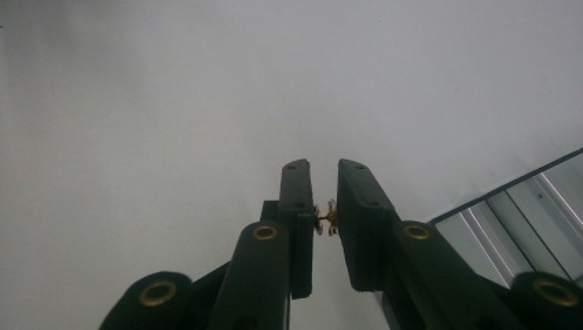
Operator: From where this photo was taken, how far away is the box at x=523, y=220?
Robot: 17.6 cm
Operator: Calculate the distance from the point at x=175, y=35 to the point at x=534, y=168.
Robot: 26.3 cm
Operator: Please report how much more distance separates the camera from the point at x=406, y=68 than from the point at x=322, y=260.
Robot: 6.4 cm
